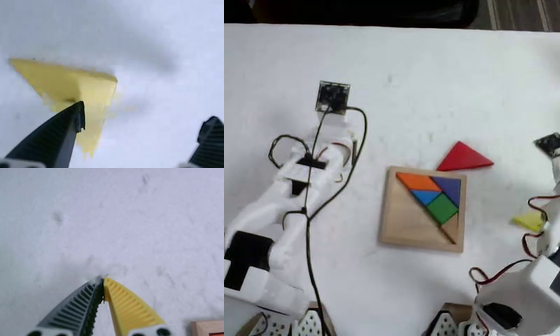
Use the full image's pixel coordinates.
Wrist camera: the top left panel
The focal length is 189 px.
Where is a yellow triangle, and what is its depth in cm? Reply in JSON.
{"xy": [64, 82], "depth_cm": 13.9}
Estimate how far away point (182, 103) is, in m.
0.15
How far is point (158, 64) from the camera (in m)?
0.14
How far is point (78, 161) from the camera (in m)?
0.17
